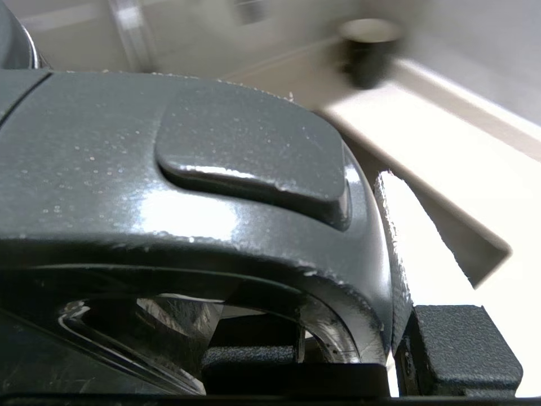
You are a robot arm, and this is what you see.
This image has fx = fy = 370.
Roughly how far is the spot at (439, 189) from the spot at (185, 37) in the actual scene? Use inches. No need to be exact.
about 16 inches

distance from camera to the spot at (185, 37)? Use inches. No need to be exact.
about 21 inches

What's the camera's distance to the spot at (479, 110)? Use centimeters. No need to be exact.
about 55 centimeters

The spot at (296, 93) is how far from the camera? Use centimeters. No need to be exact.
about 69 centimeters

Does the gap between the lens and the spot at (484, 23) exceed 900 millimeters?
no

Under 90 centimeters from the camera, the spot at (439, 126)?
yes

